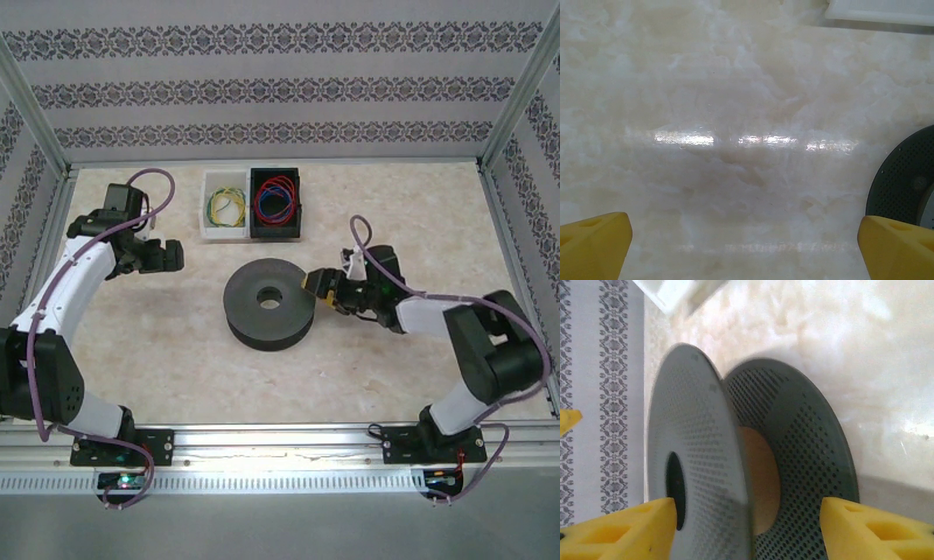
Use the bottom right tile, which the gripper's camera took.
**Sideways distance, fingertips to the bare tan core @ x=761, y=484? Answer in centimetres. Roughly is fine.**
Right: 1 centimeter.

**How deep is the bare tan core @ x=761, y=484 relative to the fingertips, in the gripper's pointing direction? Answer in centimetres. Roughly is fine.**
5 centimeters.

